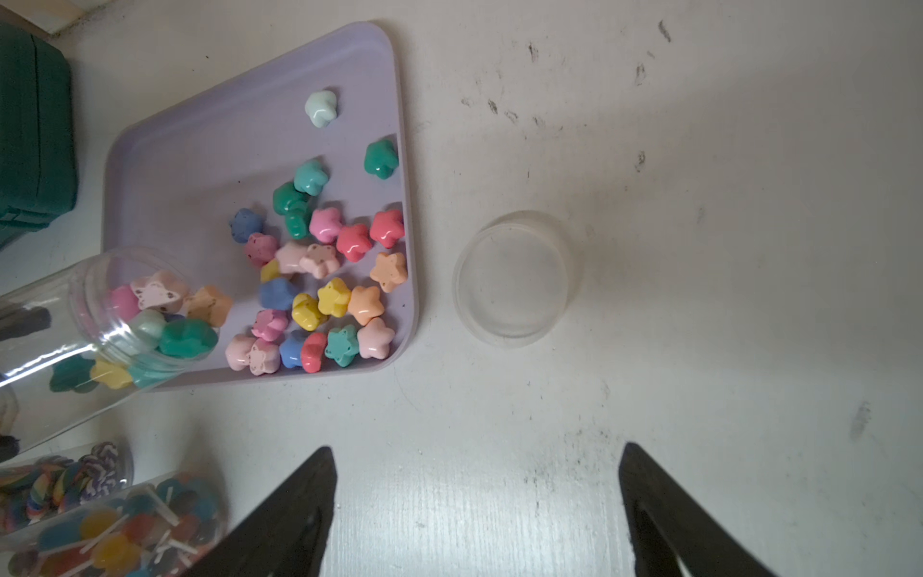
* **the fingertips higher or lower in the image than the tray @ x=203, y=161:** lower
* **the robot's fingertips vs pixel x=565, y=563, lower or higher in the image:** higher
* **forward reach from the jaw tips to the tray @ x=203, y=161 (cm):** 23
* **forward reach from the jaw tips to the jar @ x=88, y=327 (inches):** 3
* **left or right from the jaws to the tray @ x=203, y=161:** left
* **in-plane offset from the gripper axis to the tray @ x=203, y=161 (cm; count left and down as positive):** [+23, -5]
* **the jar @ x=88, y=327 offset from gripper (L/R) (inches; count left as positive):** +8
